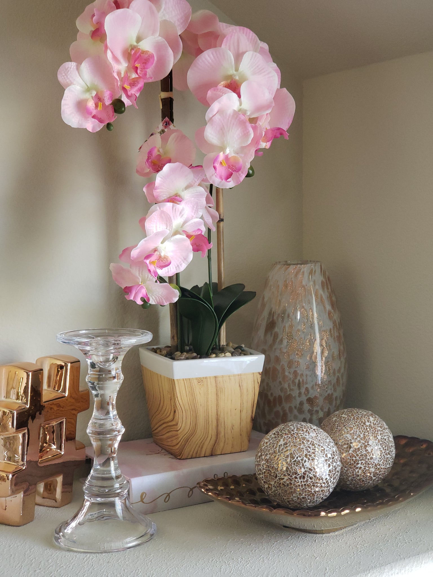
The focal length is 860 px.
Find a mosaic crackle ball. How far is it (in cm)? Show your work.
Pixel: (297, 465)
Endpoints: (276, 427), (317, 503)
Apparent span = sqrt((317 - 276)**2 + (503 - 427)**2) = 86 px
Real span ~ 8.5 cm
Depth = focal length * real span / apparent span = 860 * 8.5 / 86 = 85.0 cm
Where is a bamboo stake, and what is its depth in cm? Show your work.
Pixel: (164, 115)
Endpoints: (166, 76), (175, 351)
Apparent span = sqrt((175 - 166)**2 + (351 - 76)**2) = 275 px
Real span ~ 32.3 cm
Depth = focal length * real span / apparent span = 860 * 32.3 / 275 = 101.0 cm
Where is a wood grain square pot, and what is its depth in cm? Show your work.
Pixel: (201, 402)
Endpoints: (147, 399), (255, 404)
Apparent span = sqrt((255 - 147)**2 + (404 - 399)**2) = 108 px
Real span ~ 12.6 cm
Depth = focal length * real span / apparent span = 860 * 12.6 / 108 = 100.3 cm
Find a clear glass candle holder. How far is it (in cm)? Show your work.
Pixel: (104, 435)
Endpoints: (104, 330), (104, 551)
Apparent span = 551 - 330 = 221 px
Real span ~ 22.5 cm
Depth = focal length * real span / apparent span = 860 * 22.5 / 221 = 87.6 cm
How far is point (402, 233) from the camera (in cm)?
108.2
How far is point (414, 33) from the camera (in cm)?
102.5
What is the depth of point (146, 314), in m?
1.10
